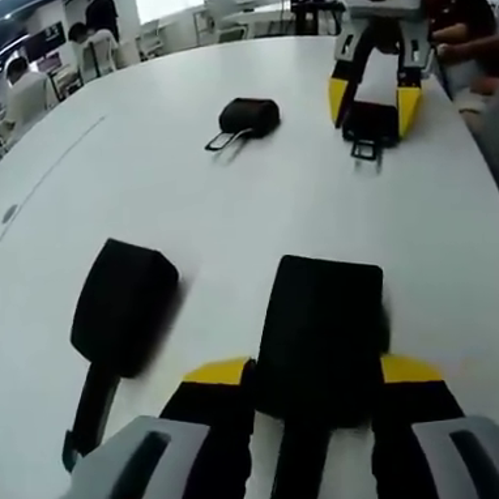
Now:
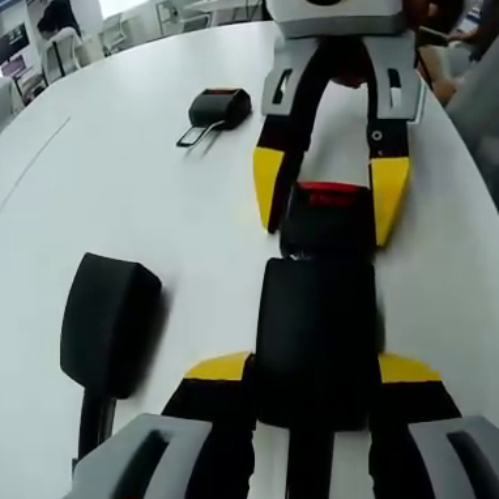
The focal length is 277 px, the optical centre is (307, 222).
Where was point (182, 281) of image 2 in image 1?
[199, 275]
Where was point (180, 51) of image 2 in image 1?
[214, 61]
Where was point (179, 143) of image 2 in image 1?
[208, 147]
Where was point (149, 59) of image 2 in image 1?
[184, 67]
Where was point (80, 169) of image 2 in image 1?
[111, 165]
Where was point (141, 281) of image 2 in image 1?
[159, 268]
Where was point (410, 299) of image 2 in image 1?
[419, 307]
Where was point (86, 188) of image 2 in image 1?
[116, 183]
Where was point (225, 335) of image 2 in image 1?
[234, 326]
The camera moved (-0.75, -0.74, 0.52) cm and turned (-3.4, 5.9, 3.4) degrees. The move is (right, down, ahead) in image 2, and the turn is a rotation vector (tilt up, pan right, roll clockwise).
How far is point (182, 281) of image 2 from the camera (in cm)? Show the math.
Same point in image 1: (199, 275)
Lens distortion: too large to triangulate
Depth ≈ 14.3 cm
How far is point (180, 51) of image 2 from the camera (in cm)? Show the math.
Same point in image 1: (214, 61)
Lens distortion: too large to triangulate
Depth ≈ 44.3 cm
